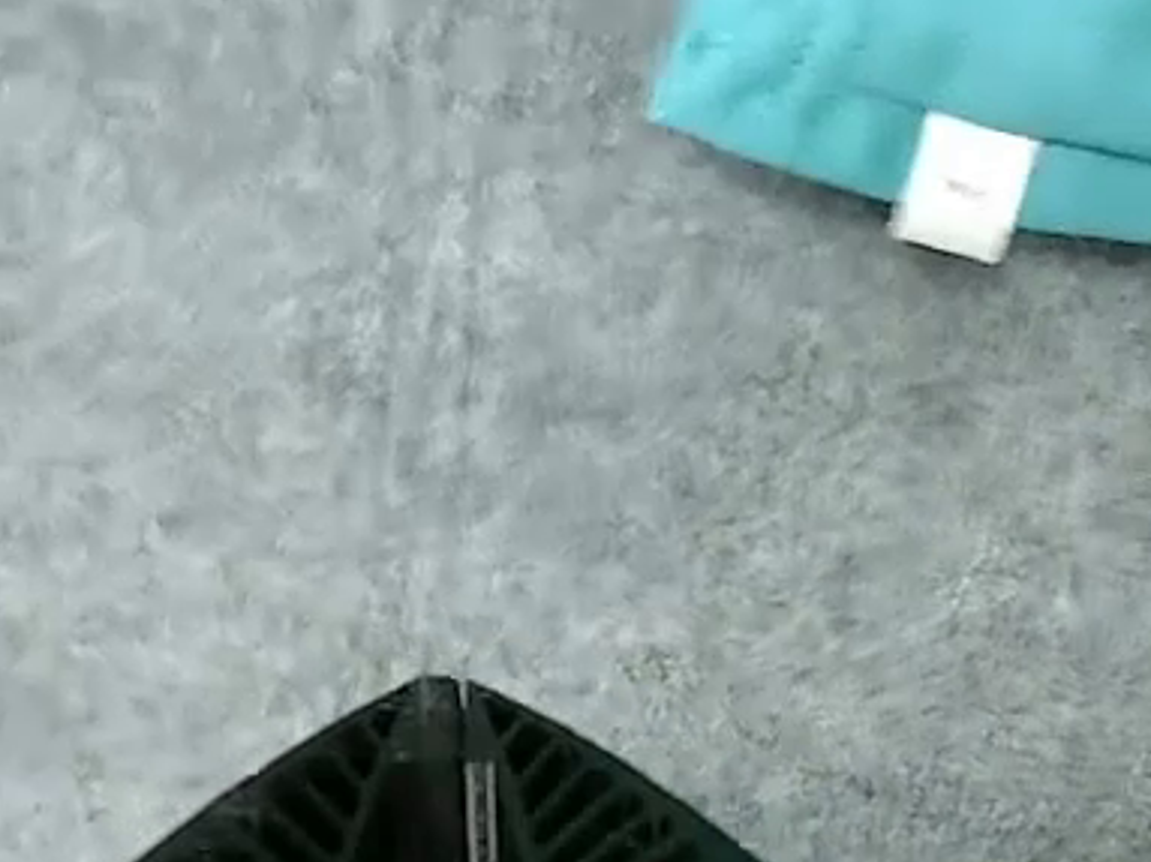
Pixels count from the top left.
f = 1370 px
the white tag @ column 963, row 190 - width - 1.5 centimeters
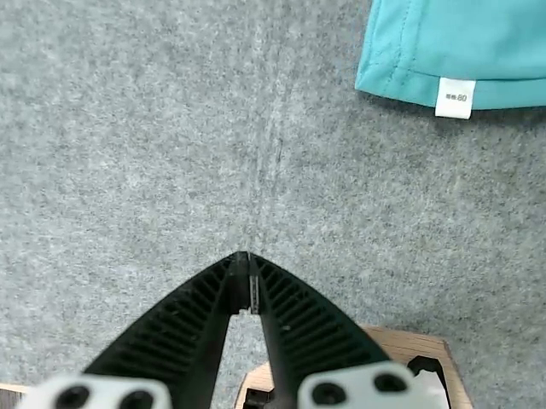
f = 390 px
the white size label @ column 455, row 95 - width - 1.5 centimeters
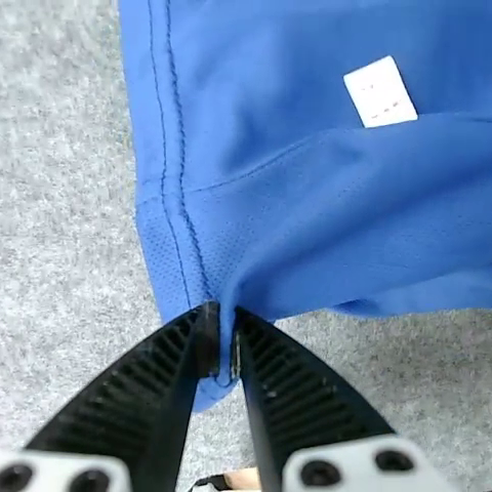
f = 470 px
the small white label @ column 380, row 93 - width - 1.7 centimeters
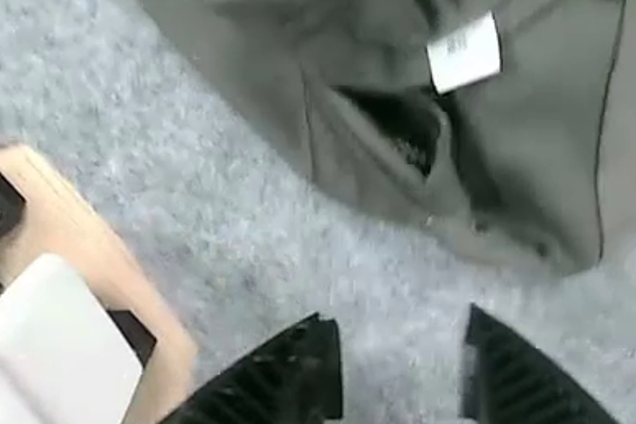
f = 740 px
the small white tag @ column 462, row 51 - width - 1.8 centimeters
